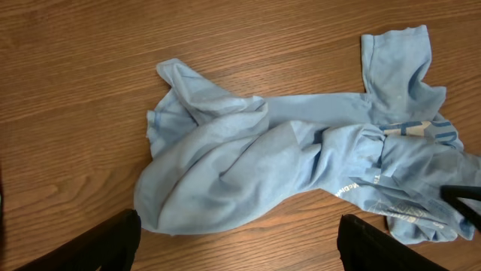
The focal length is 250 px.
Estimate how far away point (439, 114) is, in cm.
34.4
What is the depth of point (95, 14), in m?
0.302
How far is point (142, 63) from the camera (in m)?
0.311
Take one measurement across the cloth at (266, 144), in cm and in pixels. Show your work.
Real size ≈ 41.0 cm
Endpoints: (151, 152), (456, 132)
Apparent size = sqrt((456 - 151)^2 + (152 - 132)^2) = 306 px
